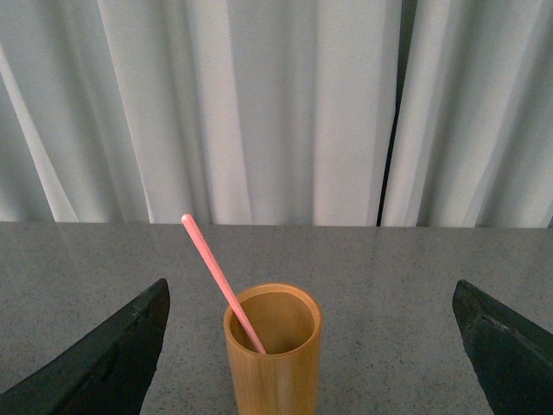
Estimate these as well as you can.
### Range to point x=247, y=136?
Around 22 in.

### Q: distance between point x=317, y=338 and point x=117, y=36?
Around 19 in.

### what depth is point x=259, y=387 at
Around 10 in.

### what is distance between point x=151, y=35 and point x=28, y=172
Around 15 in.

### Point x=151, y=35 is how far from the camera?
Around 20 in.

### Depth estimate for point x=262, y=370, please.
Around 10 in.

### Quick sanity check: point x=28, y=172 more than 10 in out from the camera? True or false?
True.

### Given 6.5 in, is point x=317, y=338 nearer the camera than that? True or false?
False.

